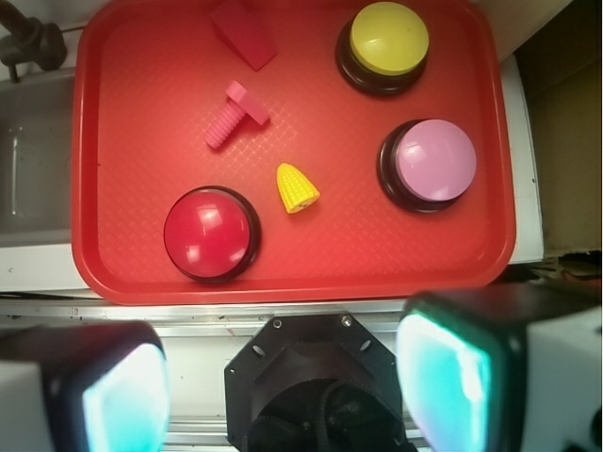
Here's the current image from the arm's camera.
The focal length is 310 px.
The range from the camera to the corn at (297, 188) is 262 millimetres.
By my estimate, the point at (464, 240) is 288 millimetres from the camera.
The point at (334, 177) has a depth from the camera of 288 millimetres.
The distance of the point at (471, 153) from the corn at (297, 188) is about 151 millimetres.
